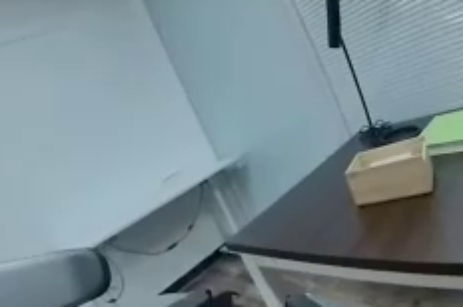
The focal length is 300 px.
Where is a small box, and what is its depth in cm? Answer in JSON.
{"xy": [398, 170], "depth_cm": 53.8}
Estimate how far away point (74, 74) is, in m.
1.800
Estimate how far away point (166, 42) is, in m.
2.066
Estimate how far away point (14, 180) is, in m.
1.511
